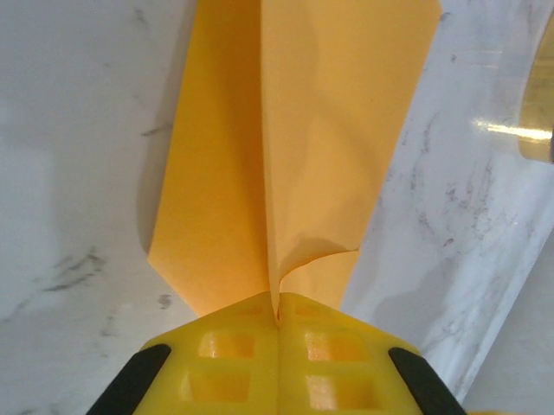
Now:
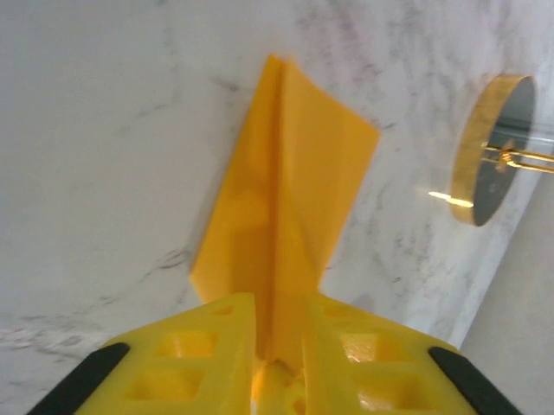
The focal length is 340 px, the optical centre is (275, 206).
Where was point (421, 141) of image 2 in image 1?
[487, 45]
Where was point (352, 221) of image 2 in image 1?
[387, 173]
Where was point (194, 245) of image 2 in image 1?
[112, 241]
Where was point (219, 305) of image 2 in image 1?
on the gripper
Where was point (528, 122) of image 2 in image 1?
out of view
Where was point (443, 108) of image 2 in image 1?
out of view
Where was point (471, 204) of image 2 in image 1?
[546, 134]
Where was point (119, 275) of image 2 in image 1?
out of view
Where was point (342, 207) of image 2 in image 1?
[371, 154]
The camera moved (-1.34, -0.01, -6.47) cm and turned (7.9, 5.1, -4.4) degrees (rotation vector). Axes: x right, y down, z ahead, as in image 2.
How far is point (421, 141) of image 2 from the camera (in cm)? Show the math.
Same point in image 1: (487, 45)
Lens distortion: small
Corrected for the turn = (487, 45) rotated by (-7.9, -5.1, 4.4) degrees = (447, 119)
Disparity in x = 447 - 421 = 26 px
Pixels from centre = 447 - 275 = 172 px
Depth = (focal length · move right - pixels from centre · move ahead) / disparity = (340 · (-1.34) - 172 · (-6.47)) / 26 = (-455.6 - (-1112.84)) / 26 = 657.24 / 26 = 25.3 cm
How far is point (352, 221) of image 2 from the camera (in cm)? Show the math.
Same point in image 1: (387, 173)
Lens distortion: small
Corrected for the turn = (387, 173) rotated by (-7.9, -5.1, 4.4) degrees = (354, 228)
Disparity in y = 228 - 221 = 7 px, too small to triangulate
Estimated depth ≈ 21.8 cm
